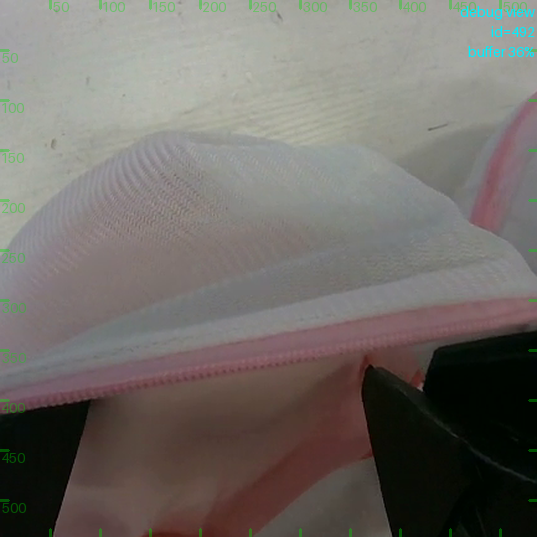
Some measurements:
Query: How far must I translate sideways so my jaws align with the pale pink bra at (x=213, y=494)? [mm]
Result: left: 9mm
